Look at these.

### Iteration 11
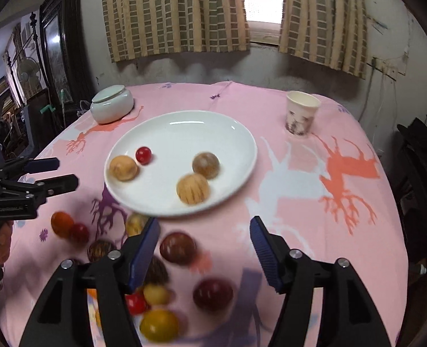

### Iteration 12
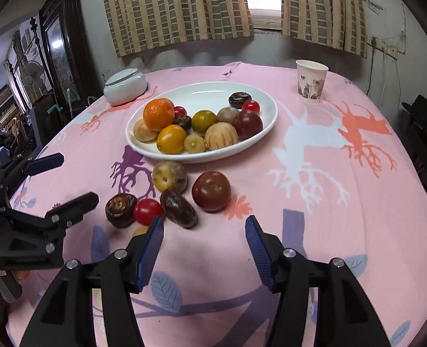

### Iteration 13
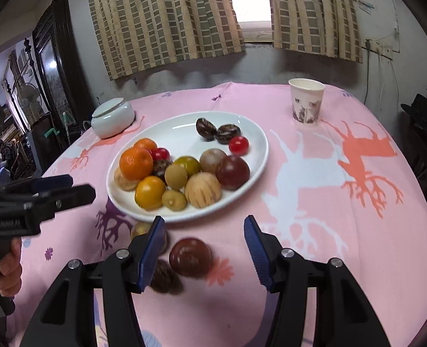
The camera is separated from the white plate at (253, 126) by 10.9 inches.
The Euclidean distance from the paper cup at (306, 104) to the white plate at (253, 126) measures 4.4 inches.
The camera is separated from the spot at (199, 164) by 8.8 inches.
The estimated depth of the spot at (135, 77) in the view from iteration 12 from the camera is 16.4 inches.
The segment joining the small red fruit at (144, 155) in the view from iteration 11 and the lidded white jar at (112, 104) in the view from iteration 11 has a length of 10.0 inches.
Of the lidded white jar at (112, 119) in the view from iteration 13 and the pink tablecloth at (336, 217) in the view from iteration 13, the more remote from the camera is the lidded white jar.
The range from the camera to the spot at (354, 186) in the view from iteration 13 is 7.0 inches.
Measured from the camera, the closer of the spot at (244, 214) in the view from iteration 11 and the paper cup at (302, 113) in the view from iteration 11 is the spot at (244, 214) in the view from iteration 11.
